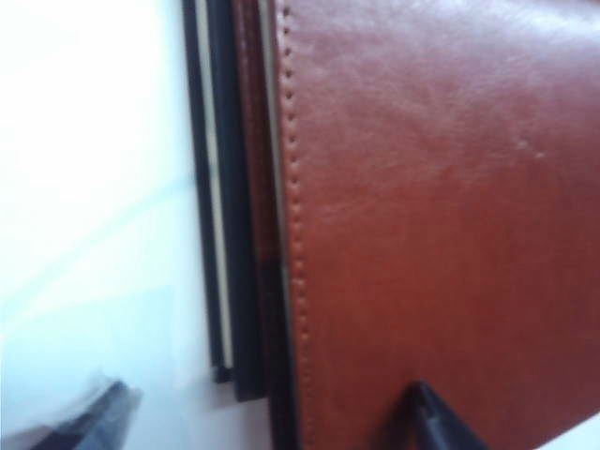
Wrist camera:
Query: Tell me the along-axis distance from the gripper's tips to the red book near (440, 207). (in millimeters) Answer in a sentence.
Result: The along-axis distance from the fingertips to the red book near (440, 207) works out to 29 mm.
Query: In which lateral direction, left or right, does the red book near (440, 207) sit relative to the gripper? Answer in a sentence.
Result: In this image, the red book near (440, 207) sits on the gripper's right.
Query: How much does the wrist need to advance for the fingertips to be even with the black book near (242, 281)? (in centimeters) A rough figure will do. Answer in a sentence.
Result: Projected onto the approach axis, the distance from the fingertips to the black book near (242, 281) comes to 2 cm.
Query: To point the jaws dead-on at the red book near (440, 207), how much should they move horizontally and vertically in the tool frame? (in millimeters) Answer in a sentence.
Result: The alignment correction needed for the red book near (440, 207) in gripper coordinates is 41 mm to the right and 33 mm up.
